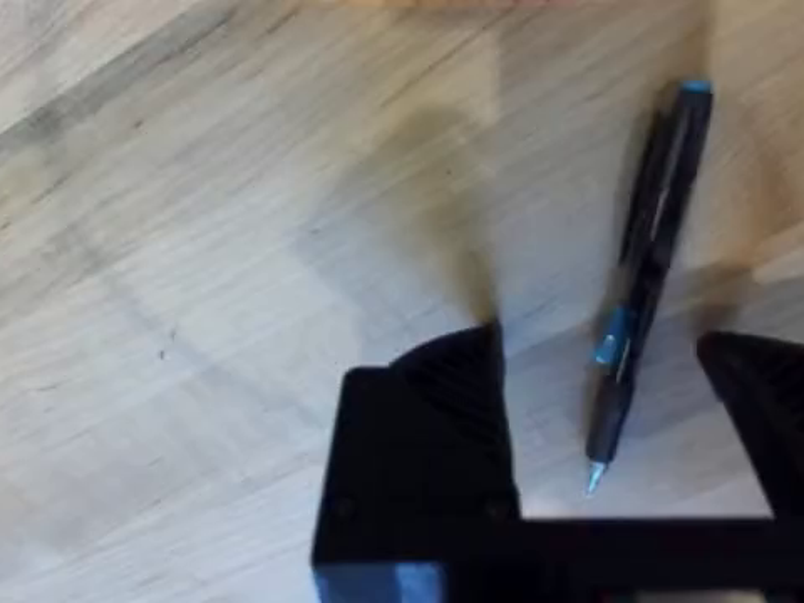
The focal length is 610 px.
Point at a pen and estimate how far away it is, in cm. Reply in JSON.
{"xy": [667, 164], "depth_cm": 17.4}
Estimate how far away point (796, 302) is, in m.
0.20
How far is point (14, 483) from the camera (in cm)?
23.2
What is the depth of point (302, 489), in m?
0.23
